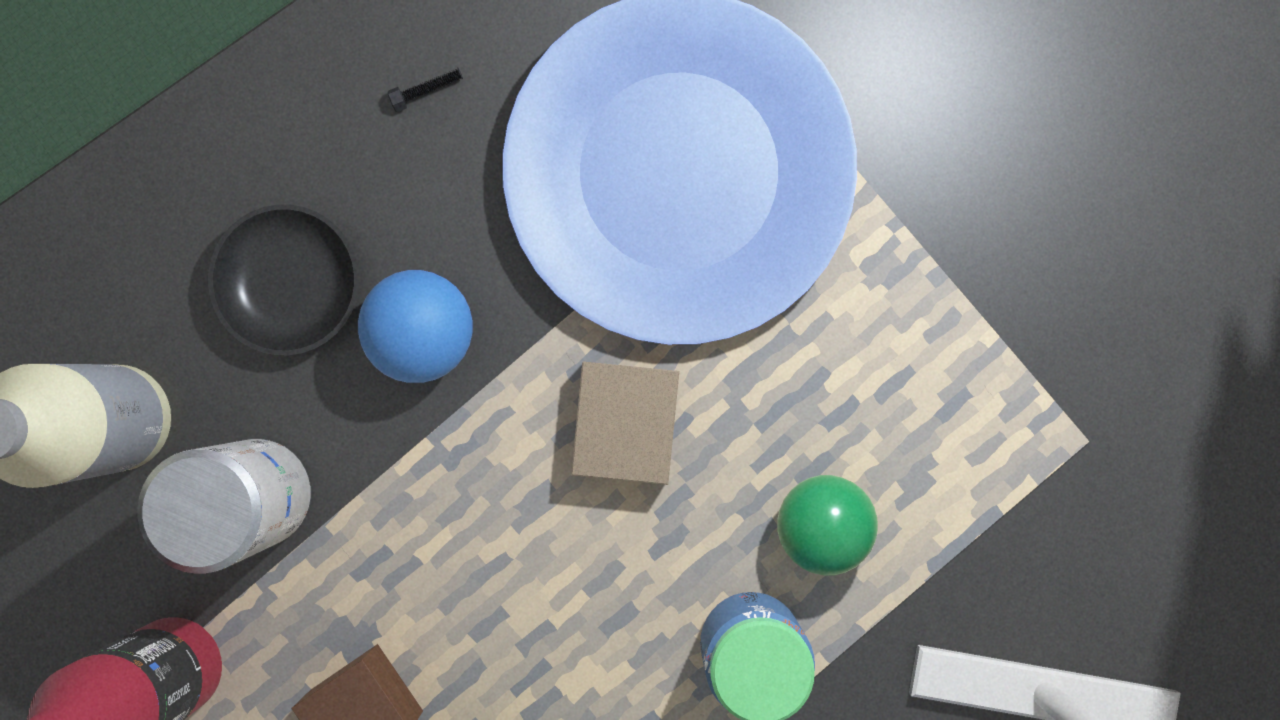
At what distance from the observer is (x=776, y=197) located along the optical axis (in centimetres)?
87.9

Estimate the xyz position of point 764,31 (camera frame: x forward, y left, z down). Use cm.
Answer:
(86.5, -7.5, -19.7)

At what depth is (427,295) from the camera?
2.709 feet

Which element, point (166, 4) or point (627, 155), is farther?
point (166, 4)

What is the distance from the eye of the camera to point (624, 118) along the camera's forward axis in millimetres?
880

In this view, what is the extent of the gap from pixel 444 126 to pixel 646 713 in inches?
14.95

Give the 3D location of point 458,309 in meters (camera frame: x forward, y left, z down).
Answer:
(0.836, 0.105, -0.029)

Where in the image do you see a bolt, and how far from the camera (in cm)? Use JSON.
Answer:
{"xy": [417, 91], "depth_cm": 87.8}

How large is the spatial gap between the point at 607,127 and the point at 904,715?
402 mm

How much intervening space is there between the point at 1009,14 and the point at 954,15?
3.4 centimetres

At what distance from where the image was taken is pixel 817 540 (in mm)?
825

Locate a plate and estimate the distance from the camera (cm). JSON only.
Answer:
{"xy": [679, 168], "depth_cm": 88.0}

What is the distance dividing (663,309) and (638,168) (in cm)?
8.8

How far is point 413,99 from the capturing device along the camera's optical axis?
0.89 meters

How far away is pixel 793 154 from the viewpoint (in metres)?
0.88

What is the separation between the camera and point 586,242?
2.872 feet

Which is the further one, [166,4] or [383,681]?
[166,4]

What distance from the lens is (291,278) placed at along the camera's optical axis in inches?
34.72
